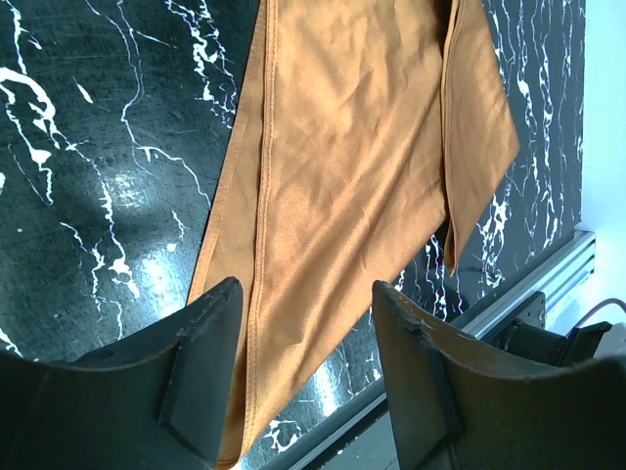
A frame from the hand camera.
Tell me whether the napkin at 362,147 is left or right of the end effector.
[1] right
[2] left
[1]
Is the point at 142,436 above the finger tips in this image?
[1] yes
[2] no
[2]
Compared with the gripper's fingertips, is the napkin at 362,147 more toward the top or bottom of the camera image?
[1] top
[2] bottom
[1]
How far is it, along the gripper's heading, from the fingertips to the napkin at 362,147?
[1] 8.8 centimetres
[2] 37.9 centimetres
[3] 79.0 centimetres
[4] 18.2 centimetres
[4]
